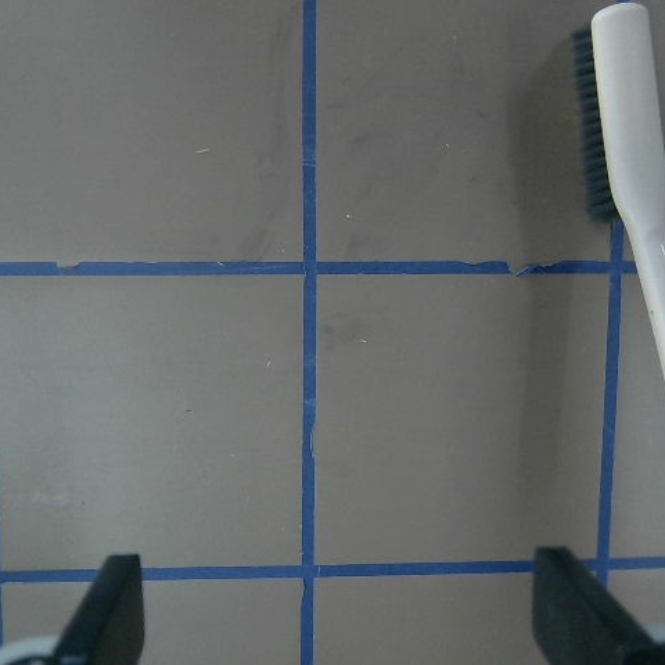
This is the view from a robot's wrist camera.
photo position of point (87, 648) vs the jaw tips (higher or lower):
lower
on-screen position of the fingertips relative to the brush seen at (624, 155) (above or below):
below
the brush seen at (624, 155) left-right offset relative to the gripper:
21 centimeters right
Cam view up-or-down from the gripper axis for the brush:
up
